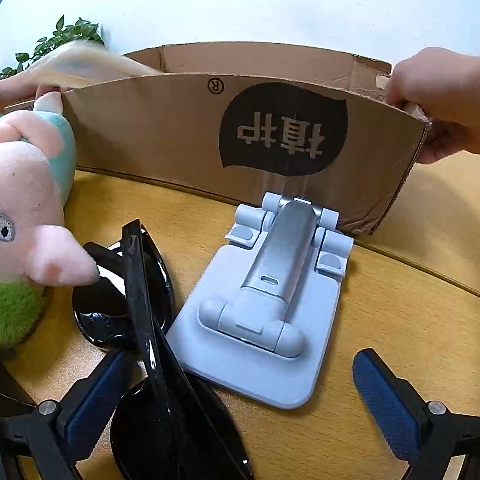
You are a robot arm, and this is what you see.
### What's the depth to the cardboard box @ 237,120, in m?
0.139

### So how far away from us is the white folding phone stand in this picture, in m?
0.107

### What gripper opening do I need for the white folding phone stand, in m?
0.069

